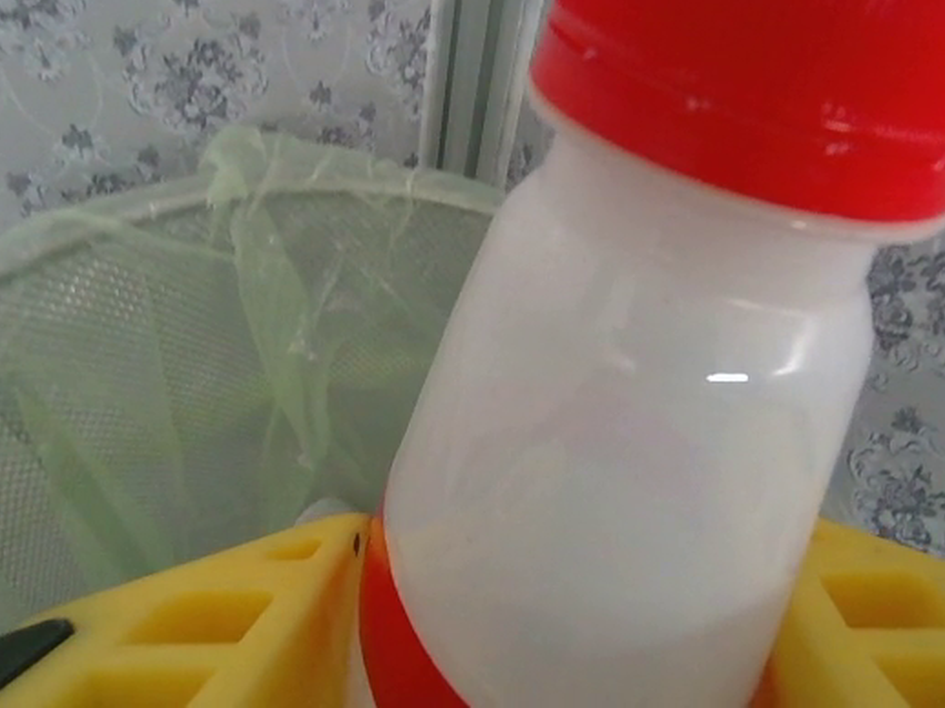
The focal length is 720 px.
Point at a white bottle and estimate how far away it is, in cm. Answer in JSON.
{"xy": [612, 471], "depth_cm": 6.2}
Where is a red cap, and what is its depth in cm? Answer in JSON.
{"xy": [803, 28], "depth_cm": 5.0}
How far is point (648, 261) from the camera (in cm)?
6.1
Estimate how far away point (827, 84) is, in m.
0.051
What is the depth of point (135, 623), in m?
0.064
